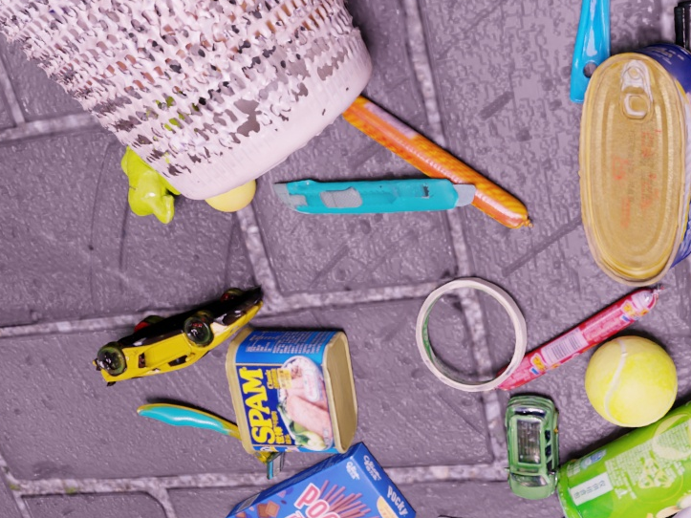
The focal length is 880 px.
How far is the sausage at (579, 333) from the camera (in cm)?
65.2
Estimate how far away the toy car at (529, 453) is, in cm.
69.3
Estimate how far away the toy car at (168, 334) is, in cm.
69.8
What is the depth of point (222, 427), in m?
0.746
